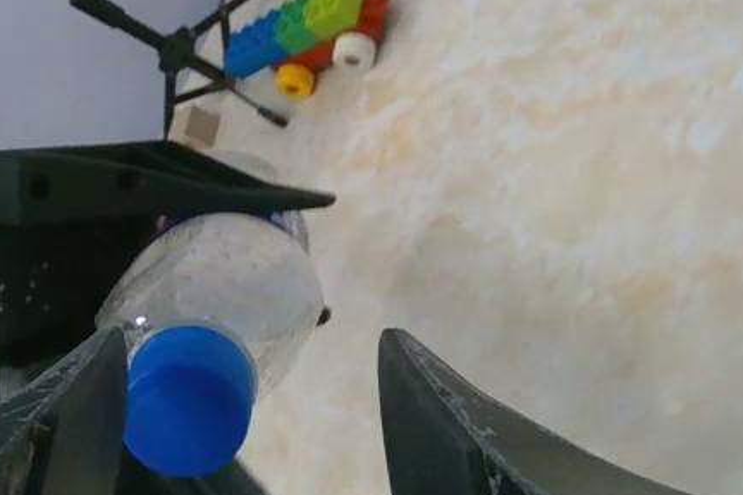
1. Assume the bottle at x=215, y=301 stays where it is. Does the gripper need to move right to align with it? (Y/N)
N
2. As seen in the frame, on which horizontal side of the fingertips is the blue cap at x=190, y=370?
left
